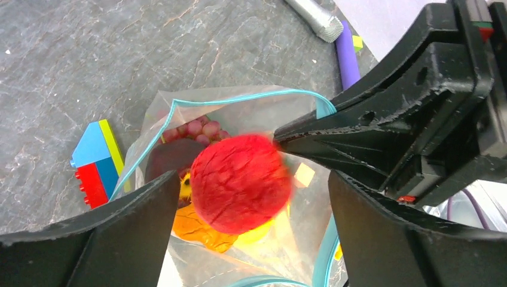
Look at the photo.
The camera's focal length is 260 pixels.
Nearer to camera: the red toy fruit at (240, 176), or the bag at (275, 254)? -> red toy fruit
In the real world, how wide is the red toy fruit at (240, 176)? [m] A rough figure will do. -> 0.06
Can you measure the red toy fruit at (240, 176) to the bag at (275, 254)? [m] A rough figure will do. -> 0.29
